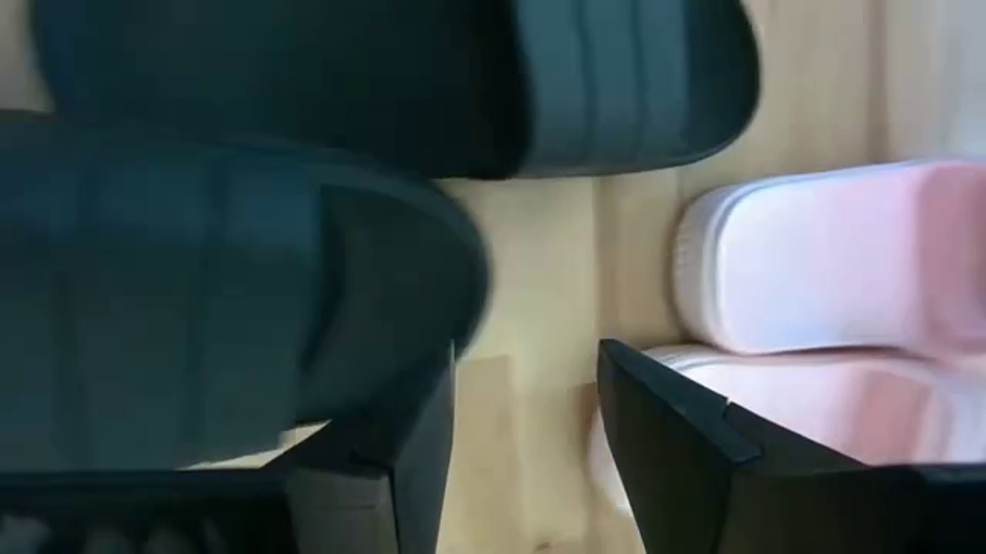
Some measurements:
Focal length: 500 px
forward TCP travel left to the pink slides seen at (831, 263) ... 123 millimetres
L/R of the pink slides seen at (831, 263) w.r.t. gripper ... right
